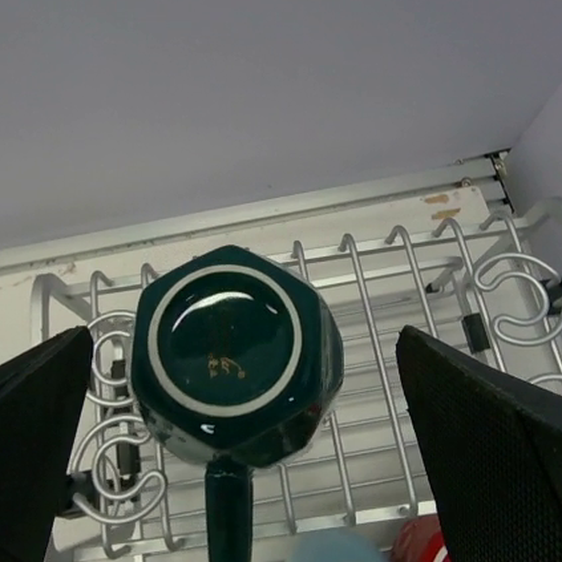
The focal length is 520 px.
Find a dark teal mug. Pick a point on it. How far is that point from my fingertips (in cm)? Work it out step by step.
Where the fingertips would meet: at (239, 317), depth ≈ 14.9 cm
Dark teal mug: at (238, 355), depth ≈ 15.6 cm
Forward = object depth - fingertip depth = 15.6 - 14.9 = 0.7 cm
Right of the fingertips ≈ 0.0 cm
Down from the fingertips ≈ 1.2 cm
Distance = sqrt(forward^2 + right^2 + down^2) = sqrt(0.7^2 + 0.0^2 + 1.2^2) = 1.4 cm
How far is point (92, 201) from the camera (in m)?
0.52
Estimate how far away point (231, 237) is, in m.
0.56
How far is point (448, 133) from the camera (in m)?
0.53
